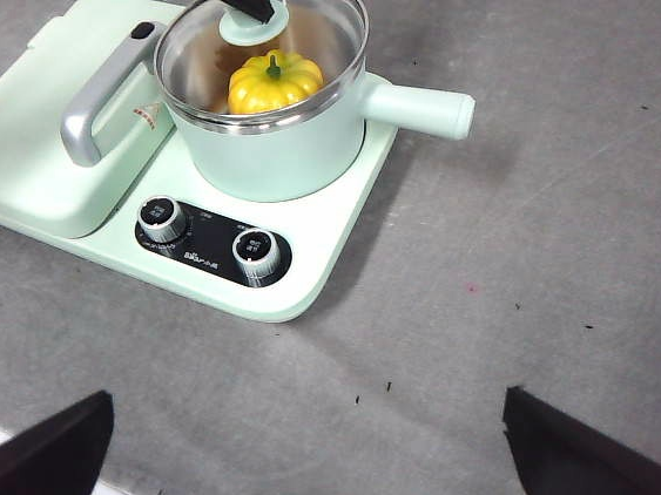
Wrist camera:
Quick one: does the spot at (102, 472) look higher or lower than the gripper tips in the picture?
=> lower
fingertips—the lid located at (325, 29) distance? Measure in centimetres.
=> 37.2 cm
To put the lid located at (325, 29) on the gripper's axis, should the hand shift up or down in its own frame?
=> up
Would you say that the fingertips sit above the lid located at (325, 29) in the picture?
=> no
